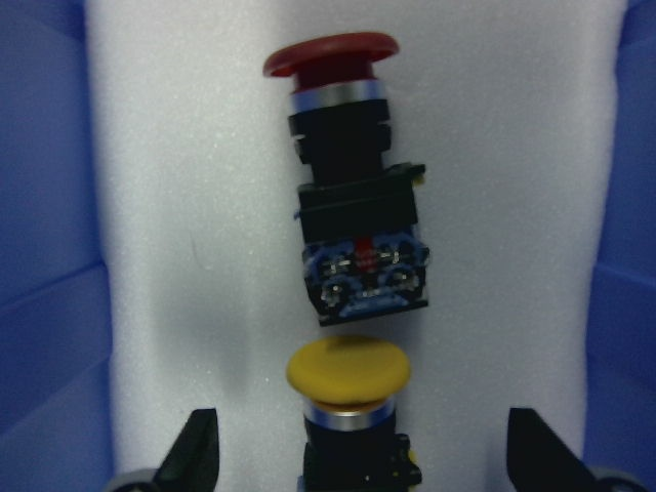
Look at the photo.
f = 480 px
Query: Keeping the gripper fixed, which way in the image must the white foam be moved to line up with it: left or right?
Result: left
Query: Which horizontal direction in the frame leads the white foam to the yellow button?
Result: left
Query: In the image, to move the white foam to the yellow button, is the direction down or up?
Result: down
